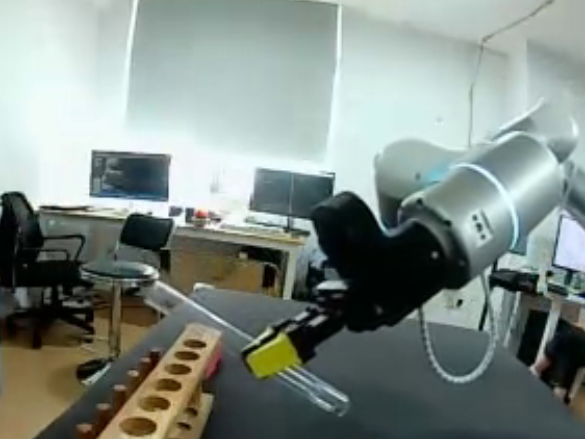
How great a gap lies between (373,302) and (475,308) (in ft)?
9.879

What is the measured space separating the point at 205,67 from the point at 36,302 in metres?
2.002

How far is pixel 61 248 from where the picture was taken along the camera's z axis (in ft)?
8.850

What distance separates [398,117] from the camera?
2.858 meters

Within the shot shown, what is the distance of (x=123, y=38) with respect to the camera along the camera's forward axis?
2.998 meters

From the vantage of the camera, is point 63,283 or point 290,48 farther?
point 290,48

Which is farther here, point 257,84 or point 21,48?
point 257,84

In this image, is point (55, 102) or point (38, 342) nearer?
point (38, 342)

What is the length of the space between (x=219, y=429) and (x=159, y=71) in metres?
3.033

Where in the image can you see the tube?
[319, 394]

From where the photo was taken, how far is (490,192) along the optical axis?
380mm

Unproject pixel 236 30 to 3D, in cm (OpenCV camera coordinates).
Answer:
(-32.0, -135.2, 290.0)

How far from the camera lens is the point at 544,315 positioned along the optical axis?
250.5 centimetres

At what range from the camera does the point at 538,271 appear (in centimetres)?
237.4

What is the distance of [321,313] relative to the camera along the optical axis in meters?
0.351

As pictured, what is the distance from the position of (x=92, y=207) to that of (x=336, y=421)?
9.412ft

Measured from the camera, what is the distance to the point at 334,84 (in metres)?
2.875

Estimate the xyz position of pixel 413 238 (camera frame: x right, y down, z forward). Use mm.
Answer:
(103, 12, 365)
